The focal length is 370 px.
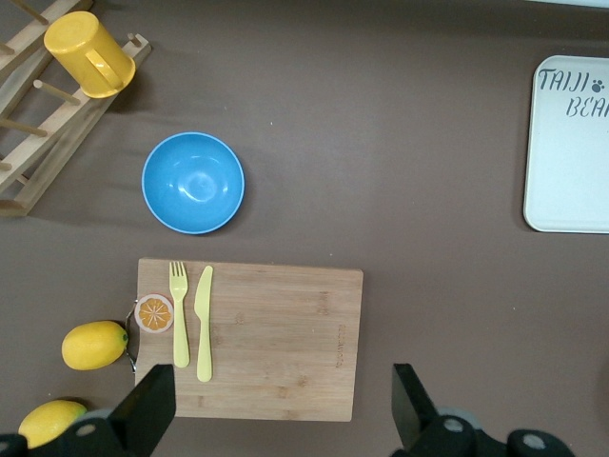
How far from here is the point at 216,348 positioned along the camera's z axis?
54.5 centimetres

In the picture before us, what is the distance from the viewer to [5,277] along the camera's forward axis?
1.745ft

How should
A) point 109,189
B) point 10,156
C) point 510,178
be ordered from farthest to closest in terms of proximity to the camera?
point 510,178, point 109,189, point 10,156

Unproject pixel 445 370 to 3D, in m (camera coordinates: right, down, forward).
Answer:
(0.220, 0.220, 0.584)

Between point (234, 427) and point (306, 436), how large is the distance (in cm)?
11.4

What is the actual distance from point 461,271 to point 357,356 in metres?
0.209

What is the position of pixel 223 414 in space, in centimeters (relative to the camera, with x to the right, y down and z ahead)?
(-12.7, 27.5, 55.4)

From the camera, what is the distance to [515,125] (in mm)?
562

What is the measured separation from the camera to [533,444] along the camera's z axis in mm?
93

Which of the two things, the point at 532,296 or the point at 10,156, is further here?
the point at 532,296

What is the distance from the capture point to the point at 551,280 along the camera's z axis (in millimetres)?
584

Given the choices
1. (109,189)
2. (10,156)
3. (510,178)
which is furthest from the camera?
(510,178)

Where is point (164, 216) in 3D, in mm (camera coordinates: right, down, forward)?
(-194, -22, 499)

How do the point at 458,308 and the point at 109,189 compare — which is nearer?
the point at 109,189

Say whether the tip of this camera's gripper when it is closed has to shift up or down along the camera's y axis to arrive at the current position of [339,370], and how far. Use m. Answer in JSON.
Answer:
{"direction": "down", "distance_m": 0.148}

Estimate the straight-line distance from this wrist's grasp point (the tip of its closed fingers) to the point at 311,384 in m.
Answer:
0.428

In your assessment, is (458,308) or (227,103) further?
(458,308)

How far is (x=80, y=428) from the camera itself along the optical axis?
0.103m

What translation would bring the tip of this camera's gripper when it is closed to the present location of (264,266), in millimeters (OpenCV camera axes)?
(-53, -13, 377)

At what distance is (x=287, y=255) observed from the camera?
0.555 metres

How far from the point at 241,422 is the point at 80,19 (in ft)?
1.907

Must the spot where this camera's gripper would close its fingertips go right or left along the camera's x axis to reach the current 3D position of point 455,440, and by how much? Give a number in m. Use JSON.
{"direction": "right", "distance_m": 0.050}

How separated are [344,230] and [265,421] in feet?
1.054

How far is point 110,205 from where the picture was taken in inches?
21.01

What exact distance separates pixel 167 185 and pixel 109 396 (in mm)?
334

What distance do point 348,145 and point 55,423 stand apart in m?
0.568

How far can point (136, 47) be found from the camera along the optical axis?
1.624 ft
